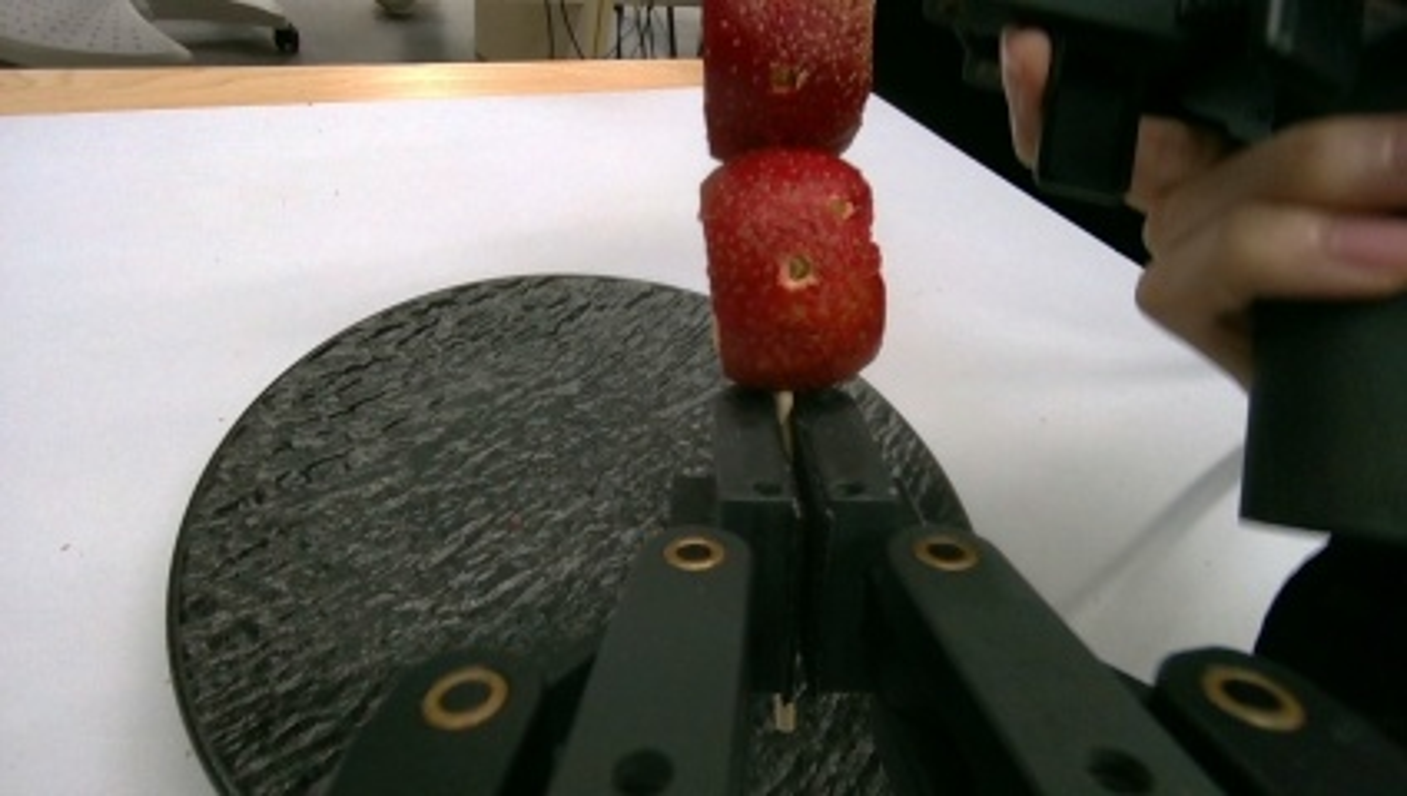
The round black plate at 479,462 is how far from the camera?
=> roughly 21.1cm
